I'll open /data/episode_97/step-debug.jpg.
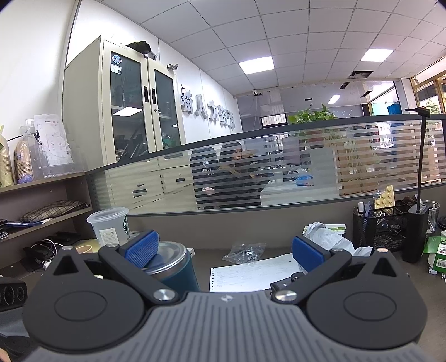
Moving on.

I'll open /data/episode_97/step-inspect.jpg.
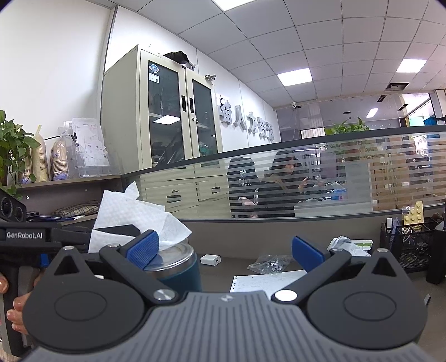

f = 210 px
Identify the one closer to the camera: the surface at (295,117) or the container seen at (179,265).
The container seen at (179,265).
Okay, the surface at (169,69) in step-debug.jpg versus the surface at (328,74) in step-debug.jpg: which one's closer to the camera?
The surface at (169,69) in step-debug.jpg.
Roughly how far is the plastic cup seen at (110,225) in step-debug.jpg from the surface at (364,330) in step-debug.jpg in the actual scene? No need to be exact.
691 millimetres.
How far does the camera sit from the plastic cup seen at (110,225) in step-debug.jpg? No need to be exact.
585 millimetres.
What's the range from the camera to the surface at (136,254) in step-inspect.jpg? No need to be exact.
101 millimetres.
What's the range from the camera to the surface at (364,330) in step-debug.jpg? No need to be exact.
35 millimetres.
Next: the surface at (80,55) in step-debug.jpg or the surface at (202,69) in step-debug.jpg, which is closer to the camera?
The surface at (80,55) in step-debug.jpg.
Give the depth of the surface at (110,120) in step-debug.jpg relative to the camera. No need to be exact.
844 millimetres.
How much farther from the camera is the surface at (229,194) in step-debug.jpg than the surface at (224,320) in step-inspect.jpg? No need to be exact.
562 millimetres.
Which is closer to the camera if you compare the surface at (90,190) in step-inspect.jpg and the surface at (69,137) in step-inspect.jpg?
The surface at (69,137) in step-inspect.jpg.
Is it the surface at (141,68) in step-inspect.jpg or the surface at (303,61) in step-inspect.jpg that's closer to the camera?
The surface at (141,68) in step-inspect.jpg.
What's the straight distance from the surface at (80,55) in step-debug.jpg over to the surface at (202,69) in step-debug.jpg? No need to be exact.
2657 millimetres.
